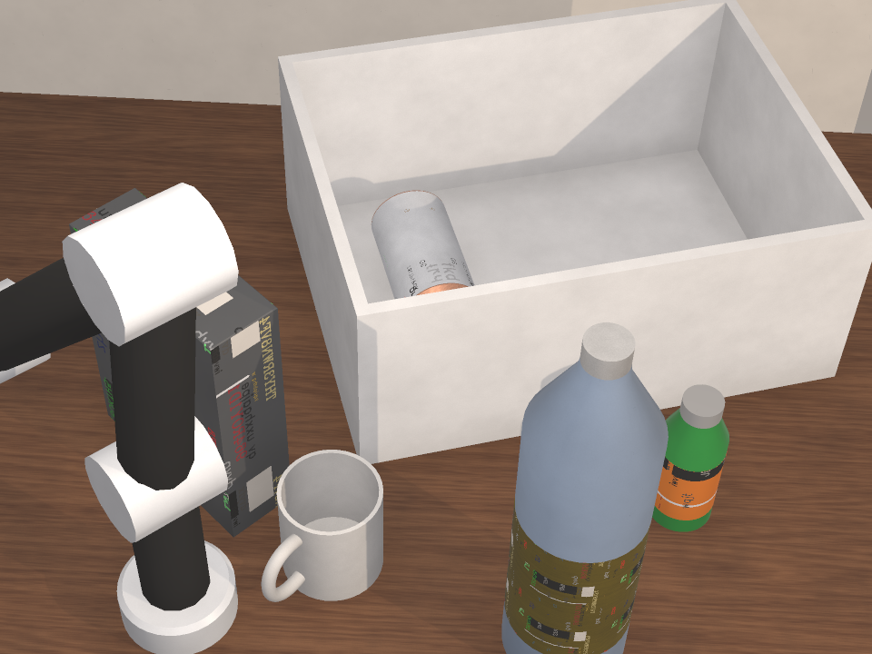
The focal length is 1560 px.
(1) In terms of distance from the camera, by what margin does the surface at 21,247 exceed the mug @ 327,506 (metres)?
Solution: 0.20
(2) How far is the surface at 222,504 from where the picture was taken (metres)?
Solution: 1.14
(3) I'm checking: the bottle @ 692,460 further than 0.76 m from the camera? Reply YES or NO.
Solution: YES
